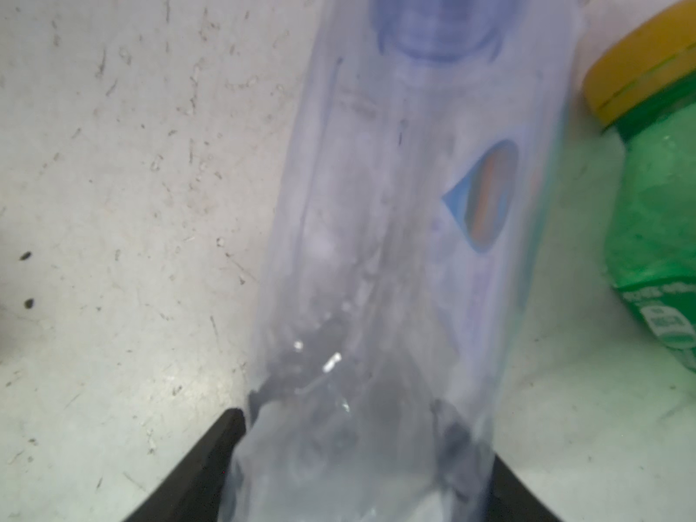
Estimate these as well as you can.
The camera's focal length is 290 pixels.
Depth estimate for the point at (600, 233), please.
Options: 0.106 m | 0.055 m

0.106 m

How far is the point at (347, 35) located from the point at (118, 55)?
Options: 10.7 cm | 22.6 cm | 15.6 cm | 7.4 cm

7.4 cm

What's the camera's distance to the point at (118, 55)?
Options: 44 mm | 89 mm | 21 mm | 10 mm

89 mm

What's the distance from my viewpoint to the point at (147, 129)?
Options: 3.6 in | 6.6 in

3.6 in

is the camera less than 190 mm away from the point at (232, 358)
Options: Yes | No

Yes

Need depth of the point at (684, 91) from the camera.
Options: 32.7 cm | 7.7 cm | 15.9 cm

7.7 cm

